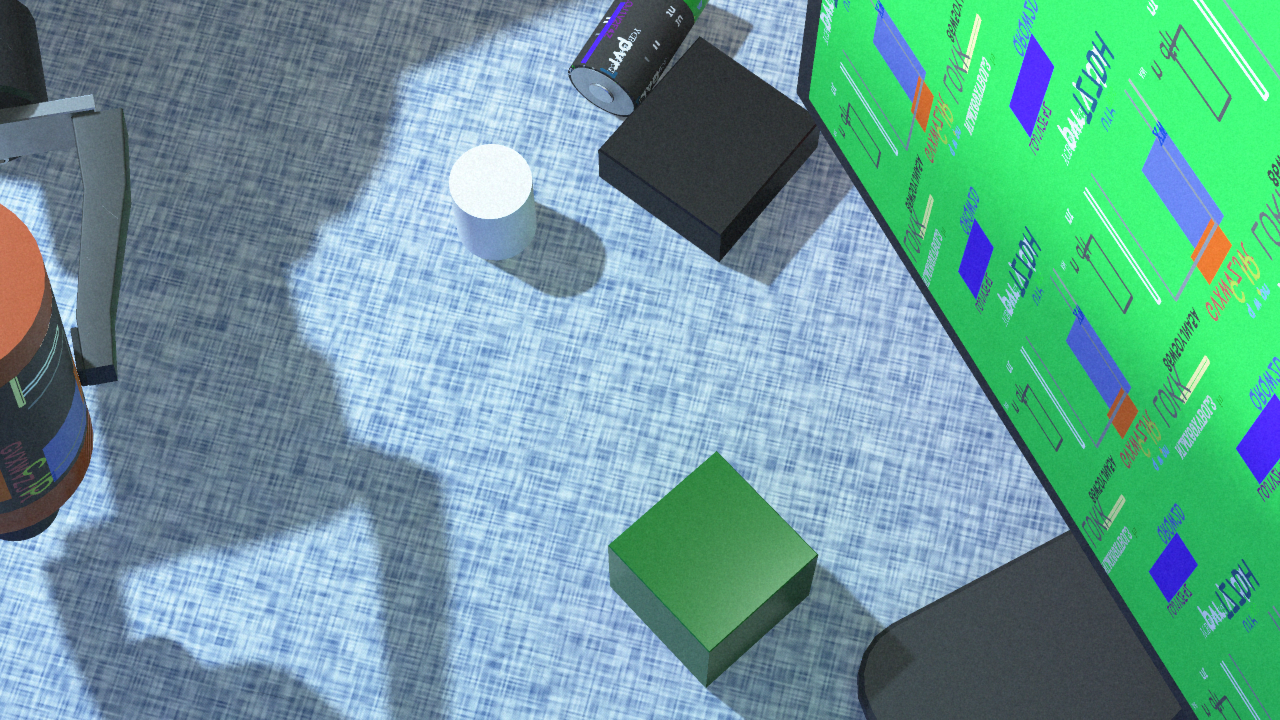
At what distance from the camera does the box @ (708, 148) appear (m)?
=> 0.931
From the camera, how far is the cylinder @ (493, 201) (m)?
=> 0.907
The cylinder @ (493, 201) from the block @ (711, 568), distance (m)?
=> 0.174
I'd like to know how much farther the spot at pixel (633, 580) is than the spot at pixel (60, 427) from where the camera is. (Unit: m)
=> 0.112
